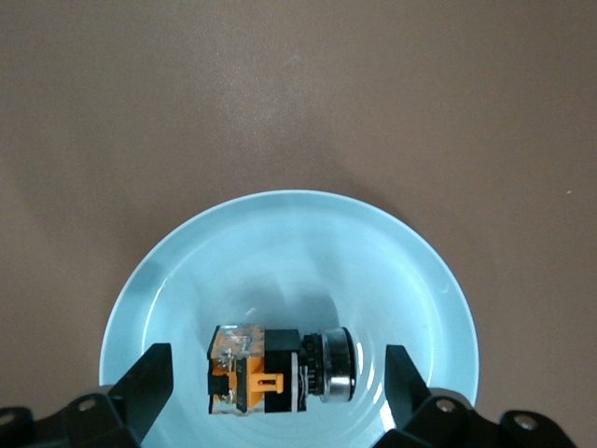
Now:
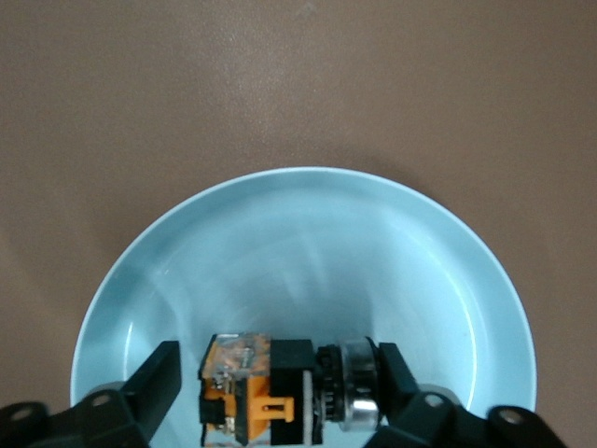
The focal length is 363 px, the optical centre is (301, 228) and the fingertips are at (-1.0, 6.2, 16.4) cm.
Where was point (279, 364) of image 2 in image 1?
[272, 348]
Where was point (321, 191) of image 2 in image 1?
[306, 209]
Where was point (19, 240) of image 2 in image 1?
[54, 246]
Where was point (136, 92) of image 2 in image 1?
[153, 126]
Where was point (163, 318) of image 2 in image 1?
[175, 311]
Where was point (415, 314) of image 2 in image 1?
[382, 308]
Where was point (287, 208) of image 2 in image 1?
[278, 222]
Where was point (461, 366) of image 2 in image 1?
[421, 351]
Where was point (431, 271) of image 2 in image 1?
[396, 274]
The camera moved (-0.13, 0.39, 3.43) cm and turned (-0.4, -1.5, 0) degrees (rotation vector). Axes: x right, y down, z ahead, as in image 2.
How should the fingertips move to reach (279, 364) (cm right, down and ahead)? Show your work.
Match in image 1: (272, 348)
Lens distortion: small
With the camera's turn undone = (272, 348) rotated by (0.4, 1.5, 0) degrees = (282, 345)
Parallax in y = 345 - 364 = -19 px
Pixels from centre = 345 - 228 = 117 px
Depth = (focal length × move down - pixels from centre × move ahead) / parallax = (363 × 0.39 - 117 × 3.43) / (-19) = (141.57 - 401.31) / (-19) = -259.74 / (-19) = 13.7 cm
Right of the camera = (x - centre x) × depth / focal length = (279 - 301) × 13.7 / 363 = -0.8 cm
Down from the camera = (y - centre y) × depth / focal length = (364 - 228) × 13.7 / 363 = 5.1 cm
Offset = (right, down, depth) - fingertips = (-0.8, 5.1, 13.7) - (-1.0, 6.2, 16.4) = (0.2, -1.1, -2.7) cm
Would closing now pinch that exact spot? maybe
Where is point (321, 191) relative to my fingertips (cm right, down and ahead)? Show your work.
Match in image 1: (306, 209)
Lens distortion: small
With the camera's turn undone = (306, 209) rotated by (0.4, 1.5, 0) degrees = (316, 206)
Parallax in y = 206 - 191 = 15 px
Pixels from centre = 206 - 228 = -22 px
Depth = (focal length × move down - pixels from centre × move ahead) / parallax = (363 × 0.39 - (-22) × 3.43) / 15 = (141.57 - (-75.46)) / 15 = 217.03 / 15 = 14.5 cm
Right of the camera = (x - centre x) × depth / focal length = (321 - 301) × 14.5 / 363 = 0.8 cm
Down from the camera = (y - centre y) × depth / focal length = (191 - 228) × 14.5 / 363 = -1.5 cm
Offset = (right, down, depth) - fingertips = (0.8, -1.5, 14.5) - (-1.0, 6.2, 16.4) = (1.8, -7.7, -1.9) cm
Would closing now pinch that exact spot? no
